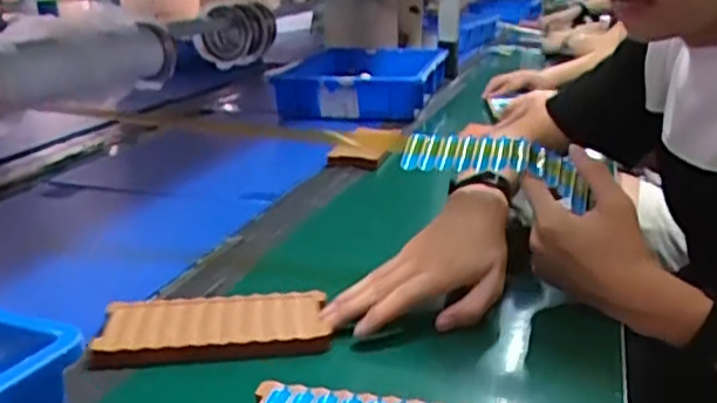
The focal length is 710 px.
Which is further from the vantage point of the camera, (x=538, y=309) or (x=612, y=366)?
(x=538, y=309)

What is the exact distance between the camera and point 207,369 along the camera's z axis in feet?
1.684

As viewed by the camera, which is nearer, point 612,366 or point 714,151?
point 612,366

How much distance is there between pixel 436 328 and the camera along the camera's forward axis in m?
0.564

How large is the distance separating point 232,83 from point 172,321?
0.805 metres

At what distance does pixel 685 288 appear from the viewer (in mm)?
543

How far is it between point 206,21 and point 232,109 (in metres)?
0.166

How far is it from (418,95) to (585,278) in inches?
27.10

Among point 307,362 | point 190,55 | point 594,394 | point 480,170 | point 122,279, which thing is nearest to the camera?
point 594,394

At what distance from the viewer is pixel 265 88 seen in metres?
1.242

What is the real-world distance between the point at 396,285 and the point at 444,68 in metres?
0.867

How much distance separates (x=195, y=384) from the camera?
1.674 ft

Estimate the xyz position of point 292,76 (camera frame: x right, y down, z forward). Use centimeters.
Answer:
(-11.0, -20.7, 118.6)

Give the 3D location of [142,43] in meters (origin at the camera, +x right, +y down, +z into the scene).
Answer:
(-0.298, -0.217, 0.982)

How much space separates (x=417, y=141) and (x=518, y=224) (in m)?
0.127

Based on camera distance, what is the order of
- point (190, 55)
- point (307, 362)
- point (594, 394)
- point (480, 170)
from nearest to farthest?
point (594, 394)
point (307, 362)
point (480, 170)
point (190, 55)

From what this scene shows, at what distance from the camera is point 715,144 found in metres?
0.657

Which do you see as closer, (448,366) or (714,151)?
(448,366)

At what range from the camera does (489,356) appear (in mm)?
576

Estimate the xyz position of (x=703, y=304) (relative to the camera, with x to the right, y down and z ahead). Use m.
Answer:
(0.261, 0.078, 0.541)

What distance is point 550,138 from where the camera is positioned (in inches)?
31.55

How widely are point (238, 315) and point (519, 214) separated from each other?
283mm

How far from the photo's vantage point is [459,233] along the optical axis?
598 mm
